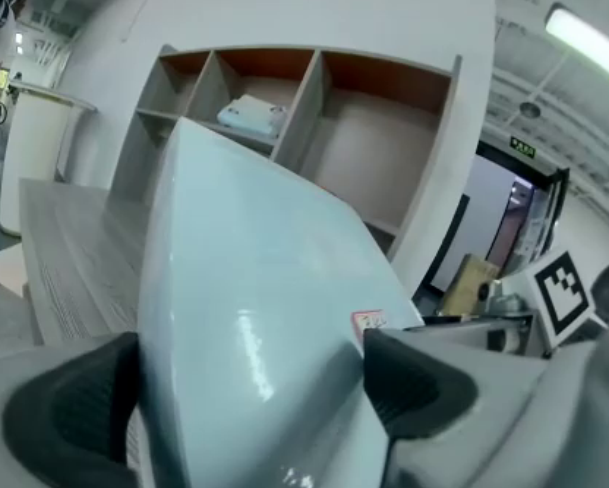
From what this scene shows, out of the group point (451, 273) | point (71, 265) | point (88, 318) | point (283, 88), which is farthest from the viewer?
point (451, 273)

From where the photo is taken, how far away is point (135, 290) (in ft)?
1.032

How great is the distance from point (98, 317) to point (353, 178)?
53.2 centimetres

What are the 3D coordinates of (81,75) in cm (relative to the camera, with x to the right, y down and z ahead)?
(-208.1, -166.6, 110.8)

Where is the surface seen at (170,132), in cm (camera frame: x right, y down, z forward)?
(-46.6, -40.3, 64.0)

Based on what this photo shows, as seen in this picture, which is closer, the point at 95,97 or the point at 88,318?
the point at 88,318

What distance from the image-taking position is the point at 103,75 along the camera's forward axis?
89.6 centimetres

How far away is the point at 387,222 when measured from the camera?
18.02 inches

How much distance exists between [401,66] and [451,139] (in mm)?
183

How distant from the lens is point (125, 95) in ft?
2.526

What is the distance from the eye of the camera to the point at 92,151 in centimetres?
89.8

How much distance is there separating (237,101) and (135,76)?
3.045 ft

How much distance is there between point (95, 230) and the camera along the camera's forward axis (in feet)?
1.262

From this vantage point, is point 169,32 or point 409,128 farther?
point 169,32

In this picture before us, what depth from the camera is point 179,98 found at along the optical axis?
0.633 m

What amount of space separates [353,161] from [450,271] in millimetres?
5832

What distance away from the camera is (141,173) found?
66.7 centimetres

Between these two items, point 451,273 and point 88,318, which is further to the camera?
point 451,273

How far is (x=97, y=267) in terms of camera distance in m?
0.299

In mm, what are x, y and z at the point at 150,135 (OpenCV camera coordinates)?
(-550, -401, 626)

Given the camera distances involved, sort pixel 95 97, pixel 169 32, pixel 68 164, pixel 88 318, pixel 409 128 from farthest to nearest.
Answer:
pixel 68 164, pixel 95 97, pixel 169 32, pixel 409 128, pixel 88 318

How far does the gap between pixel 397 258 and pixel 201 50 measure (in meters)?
0.723

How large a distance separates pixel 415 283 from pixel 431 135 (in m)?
0.303
